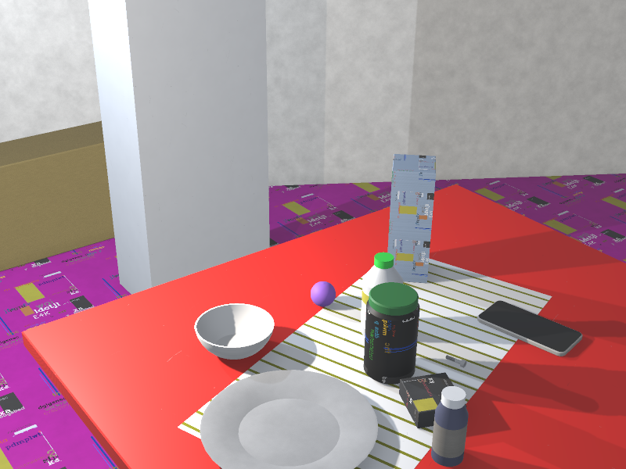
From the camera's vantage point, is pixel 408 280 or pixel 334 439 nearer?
pixel 334 439

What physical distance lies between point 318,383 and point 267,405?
0.083 m

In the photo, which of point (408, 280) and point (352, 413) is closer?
point (352, 413)

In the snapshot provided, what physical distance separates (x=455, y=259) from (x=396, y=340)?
421mm

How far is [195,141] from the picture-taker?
267.8cm

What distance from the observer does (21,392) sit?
2487 mm

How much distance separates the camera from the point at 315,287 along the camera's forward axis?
1429 mm

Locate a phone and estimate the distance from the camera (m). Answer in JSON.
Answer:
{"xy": [530, 327], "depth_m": 1.380}

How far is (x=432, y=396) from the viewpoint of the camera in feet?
3.909

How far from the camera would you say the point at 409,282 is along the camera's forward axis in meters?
1.519

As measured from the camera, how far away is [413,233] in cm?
147.4

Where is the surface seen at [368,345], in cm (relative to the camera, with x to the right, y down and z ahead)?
(8.0, 16.3, 124.7)

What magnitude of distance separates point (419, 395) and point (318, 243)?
0.518 meters

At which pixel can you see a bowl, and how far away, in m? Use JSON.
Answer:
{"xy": [234, 330], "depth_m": 1.365}

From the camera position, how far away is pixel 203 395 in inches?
48.54

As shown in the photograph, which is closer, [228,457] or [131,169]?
[228,457]

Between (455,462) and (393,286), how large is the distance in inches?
10.54

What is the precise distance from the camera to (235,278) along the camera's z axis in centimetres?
152.7

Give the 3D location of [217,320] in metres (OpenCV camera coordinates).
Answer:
(-0.151, 0.138, 1.361)

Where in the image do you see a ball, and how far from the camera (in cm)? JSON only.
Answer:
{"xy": [322, 294], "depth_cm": 142.0}

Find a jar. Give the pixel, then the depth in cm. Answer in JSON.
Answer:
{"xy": [391, 332], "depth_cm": 121.0}
